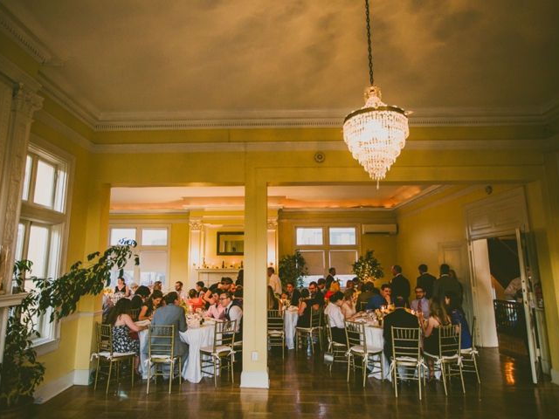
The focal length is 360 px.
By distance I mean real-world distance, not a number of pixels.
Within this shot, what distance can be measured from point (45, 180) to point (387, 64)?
4815 mm

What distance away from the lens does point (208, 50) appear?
4081 mm

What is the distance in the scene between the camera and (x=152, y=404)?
15.0 feet

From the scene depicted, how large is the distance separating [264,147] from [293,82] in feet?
4.12

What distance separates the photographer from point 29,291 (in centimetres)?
458

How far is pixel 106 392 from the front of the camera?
4957mm

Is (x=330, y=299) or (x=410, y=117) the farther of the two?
(x=330, y=299)

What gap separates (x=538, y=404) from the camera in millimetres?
4631

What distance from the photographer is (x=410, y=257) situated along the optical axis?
466 inches

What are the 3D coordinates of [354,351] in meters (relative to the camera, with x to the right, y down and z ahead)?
(1.16, 2.22, 5.60)

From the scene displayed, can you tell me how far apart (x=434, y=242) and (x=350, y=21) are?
25.5 ft

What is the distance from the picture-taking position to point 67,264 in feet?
16.8

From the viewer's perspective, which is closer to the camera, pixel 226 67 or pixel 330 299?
pixel 226 67

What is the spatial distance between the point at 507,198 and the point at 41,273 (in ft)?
26.0

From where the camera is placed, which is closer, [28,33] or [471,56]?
[28,33]

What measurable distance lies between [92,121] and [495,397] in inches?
282

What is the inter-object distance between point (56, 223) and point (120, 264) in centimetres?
119

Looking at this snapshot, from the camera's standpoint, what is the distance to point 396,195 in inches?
487

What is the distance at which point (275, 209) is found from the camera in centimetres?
1224

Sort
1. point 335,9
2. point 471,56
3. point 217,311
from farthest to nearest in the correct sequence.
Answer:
point 217,311, point 471,56, point 335,9

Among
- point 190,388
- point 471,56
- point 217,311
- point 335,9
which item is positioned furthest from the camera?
point 217,311

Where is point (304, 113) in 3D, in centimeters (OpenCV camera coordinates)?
(39, -152, 569)

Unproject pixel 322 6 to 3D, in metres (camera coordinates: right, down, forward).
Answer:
(0.41, -1.95, 3.45)
